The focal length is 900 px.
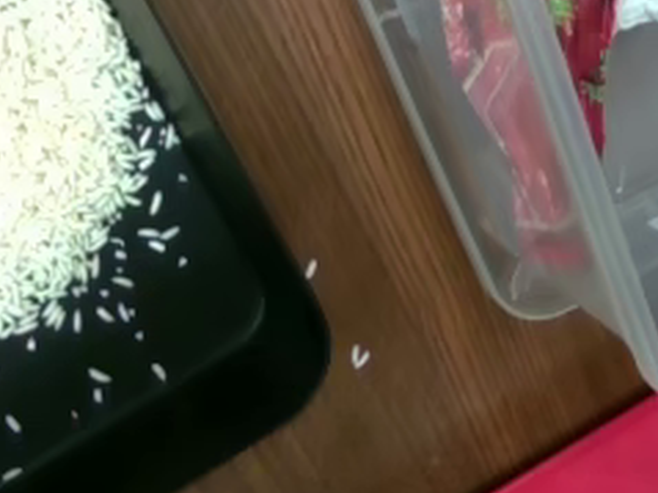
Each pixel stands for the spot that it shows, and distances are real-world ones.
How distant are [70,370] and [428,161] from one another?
12.9 cm

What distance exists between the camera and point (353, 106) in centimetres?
27.8

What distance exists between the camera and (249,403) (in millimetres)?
283

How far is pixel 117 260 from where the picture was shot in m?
0.268

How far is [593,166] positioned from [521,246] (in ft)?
0.330

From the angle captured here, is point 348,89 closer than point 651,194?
Yes

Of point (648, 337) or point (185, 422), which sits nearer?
point (648, 337)

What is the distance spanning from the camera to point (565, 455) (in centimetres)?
33.6

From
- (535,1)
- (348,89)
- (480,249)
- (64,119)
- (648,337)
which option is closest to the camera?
(535,1)

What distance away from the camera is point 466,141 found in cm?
28.3

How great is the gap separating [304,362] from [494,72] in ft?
0.350

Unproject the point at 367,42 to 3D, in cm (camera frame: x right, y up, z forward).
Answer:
(1.2, 6.4, 27.4)

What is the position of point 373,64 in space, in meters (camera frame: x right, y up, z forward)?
(0.014, 0.057, 0.277)

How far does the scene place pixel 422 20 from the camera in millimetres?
273

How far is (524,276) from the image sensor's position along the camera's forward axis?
30.9 cm

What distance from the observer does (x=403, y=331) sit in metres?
0.305

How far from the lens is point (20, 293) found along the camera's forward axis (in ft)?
0.860

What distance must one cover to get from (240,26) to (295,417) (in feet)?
0.423

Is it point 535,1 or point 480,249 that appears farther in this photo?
point 480,249

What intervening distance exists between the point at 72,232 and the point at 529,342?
0.162 meters

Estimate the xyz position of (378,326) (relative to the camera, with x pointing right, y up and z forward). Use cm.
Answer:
(1.7, -2.6, 30.1)

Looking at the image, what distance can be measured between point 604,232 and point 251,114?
11.8 cm

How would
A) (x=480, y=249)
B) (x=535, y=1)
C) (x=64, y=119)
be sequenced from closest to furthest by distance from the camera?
1. (x=535, y=1)
2. (x=64, y=119)
3. (x=480, y=249)
